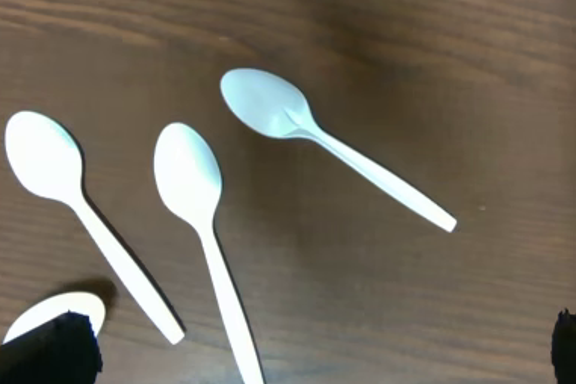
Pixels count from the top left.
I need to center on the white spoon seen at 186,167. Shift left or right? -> Left.
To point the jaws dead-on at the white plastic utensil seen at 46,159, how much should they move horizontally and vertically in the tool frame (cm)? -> 16.2 cm to the left, 5.1 cm down.
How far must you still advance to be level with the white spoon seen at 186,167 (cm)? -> 19.2 cm.
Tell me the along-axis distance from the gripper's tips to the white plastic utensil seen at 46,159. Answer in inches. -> 7.5 in.
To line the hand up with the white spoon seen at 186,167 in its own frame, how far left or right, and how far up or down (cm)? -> 7.9 cm to the left, 5.6 cm down.
